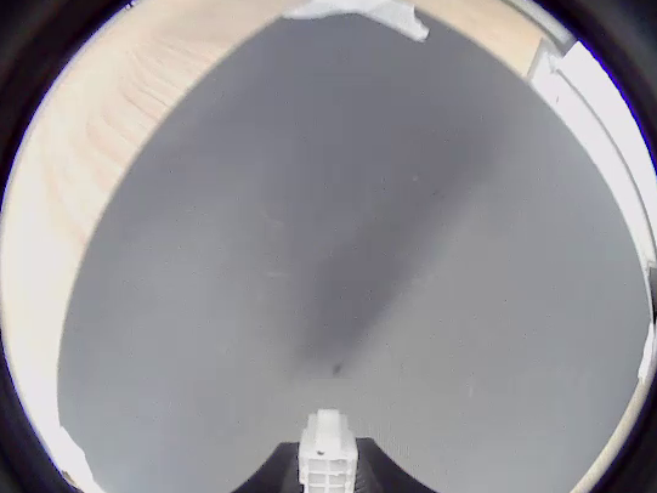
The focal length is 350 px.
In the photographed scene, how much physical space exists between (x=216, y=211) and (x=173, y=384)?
68 millimetres

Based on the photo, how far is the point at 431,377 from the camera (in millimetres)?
110

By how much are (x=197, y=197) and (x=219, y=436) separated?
9.2 cm

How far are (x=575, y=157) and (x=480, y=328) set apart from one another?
108 millimetres

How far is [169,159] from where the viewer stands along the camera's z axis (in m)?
0.116

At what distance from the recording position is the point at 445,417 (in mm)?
108

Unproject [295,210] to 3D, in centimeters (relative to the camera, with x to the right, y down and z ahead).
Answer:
(-1.1, -1.2, 11.4)

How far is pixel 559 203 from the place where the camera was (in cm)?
11.5

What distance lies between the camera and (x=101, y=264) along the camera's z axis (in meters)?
0.113

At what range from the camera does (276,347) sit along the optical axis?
111 millimetres

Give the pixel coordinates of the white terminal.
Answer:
(329, 465)

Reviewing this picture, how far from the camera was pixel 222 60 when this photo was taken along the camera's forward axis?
0.121m

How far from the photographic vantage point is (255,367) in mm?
110

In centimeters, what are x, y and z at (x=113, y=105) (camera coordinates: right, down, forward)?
(-12.0, -8.3, 12.2)

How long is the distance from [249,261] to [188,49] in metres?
0.122
